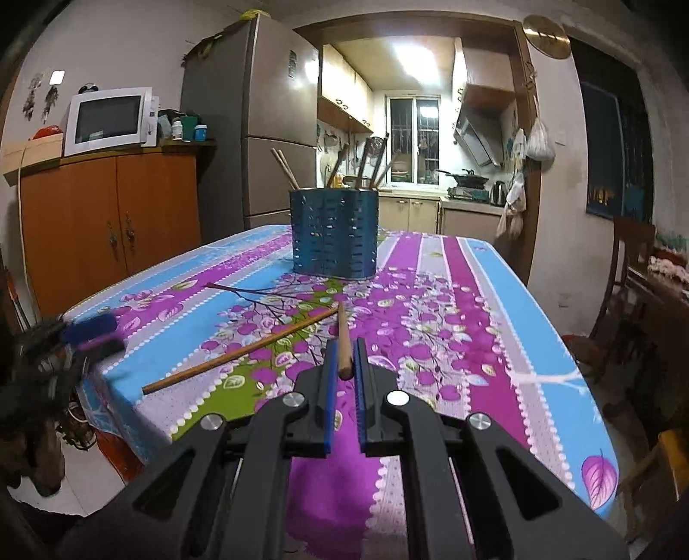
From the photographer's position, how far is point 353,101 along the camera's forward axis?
2.394 meters

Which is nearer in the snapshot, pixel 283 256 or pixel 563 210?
pixel 283 256

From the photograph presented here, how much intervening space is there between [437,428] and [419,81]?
3.717m

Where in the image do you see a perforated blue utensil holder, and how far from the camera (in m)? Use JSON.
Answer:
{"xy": [335, 233], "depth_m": 0.394}

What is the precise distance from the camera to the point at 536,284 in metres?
1.297

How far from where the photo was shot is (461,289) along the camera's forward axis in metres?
0.378

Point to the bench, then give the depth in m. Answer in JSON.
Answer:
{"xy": [502, 287], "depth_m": 0.386}

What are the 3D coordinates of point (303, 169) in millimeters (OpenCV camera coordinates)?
(-229, -623, 1315)

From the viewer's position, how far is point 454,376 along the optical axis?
20.5 centimetres

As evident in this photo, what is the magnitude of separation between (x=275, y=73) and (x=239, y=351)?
4.201 ft

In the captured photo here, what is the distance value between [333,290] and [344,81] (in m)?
2.703

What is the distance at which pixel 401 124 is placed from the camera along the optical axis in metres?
3.198

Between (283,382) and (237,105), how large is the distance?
1181mm

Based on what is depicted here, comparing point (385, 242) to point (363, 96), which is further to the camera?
point (363, 96)

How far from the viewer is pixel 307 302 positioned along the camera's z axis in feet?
1.125

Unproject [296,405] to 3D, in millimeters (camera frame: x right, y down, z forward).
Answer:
(-15, 37, 75)

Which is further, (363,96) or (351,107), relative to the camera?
(363,96)

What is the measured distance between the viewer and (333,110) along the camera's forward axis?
217.7 centimetres

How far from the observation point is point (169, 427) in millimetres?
142
